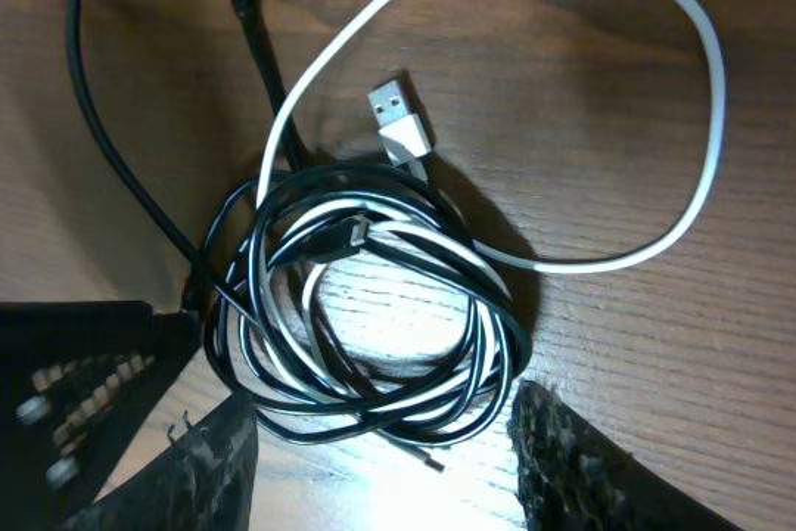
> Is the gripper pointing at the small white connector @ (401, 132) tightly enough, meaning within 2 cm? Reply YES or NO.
NO
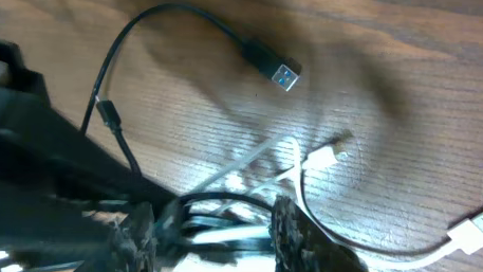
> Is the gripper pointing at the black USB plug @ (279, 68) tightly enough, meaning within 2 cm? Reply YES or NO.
NO
